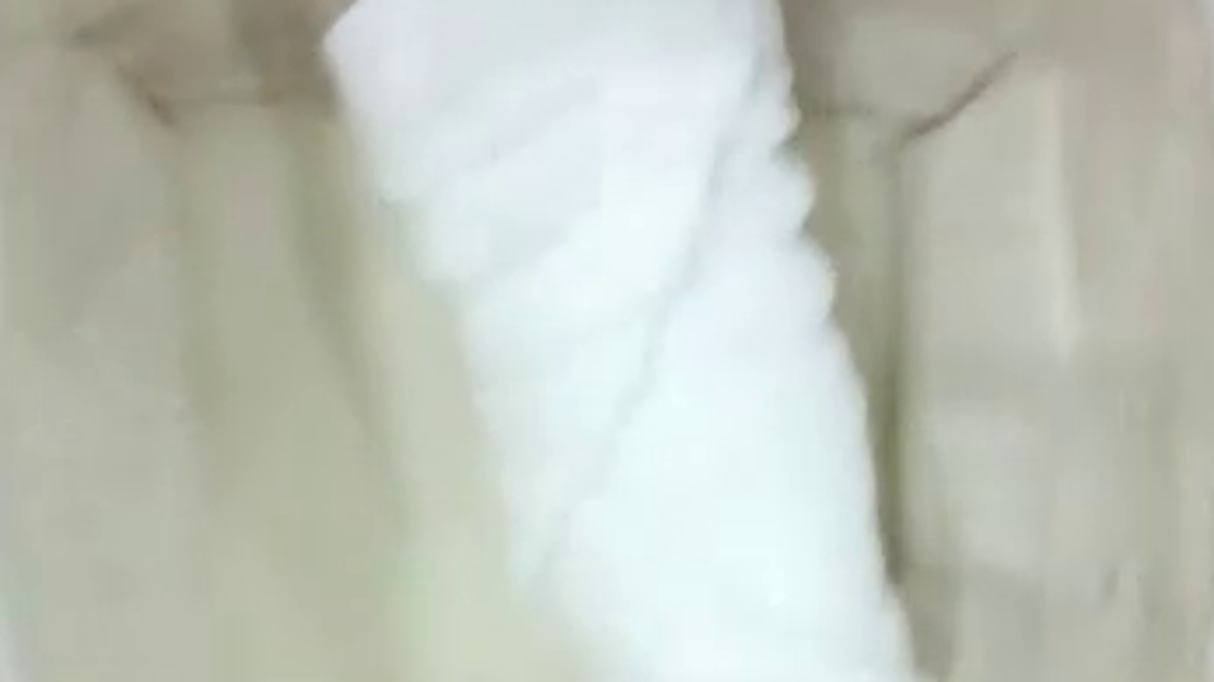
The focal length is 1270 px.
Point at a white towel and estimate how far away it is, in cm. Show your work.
Location: (655, 414)
Opposite edges: (488, 480), (849, 348)
Size in pixels = √((849 − 488)² + (480 − 348)²) = 384 px
Real size ≈ 7.5 cm
Distance from the camera = focal length × real size ÷ size in pixels = 1270 × 7.5 ÷ 384 = 24.8 cm
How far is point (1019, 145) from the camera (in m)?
0.270
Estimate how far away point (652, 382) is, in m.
0.225
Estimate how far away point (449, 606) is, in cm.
31.6
